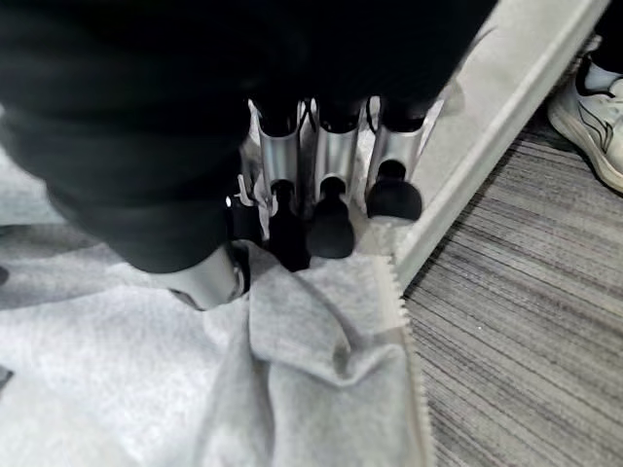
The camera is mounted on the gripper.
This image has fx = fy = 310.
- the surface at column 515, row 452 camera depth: 33.6 centimeters
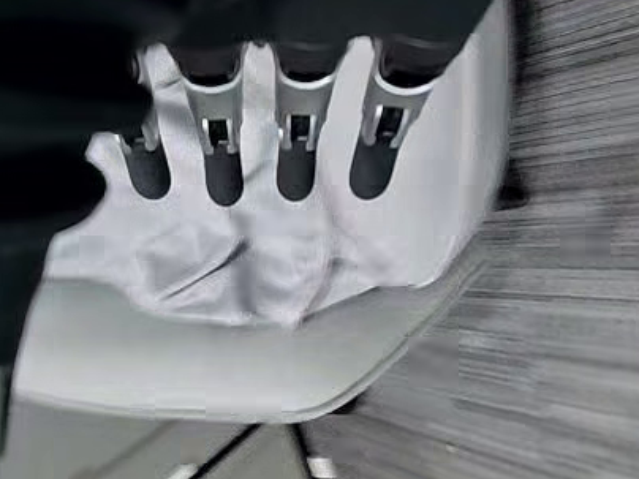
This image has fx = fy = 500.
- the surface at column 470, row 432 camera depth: 99.6 centimeters
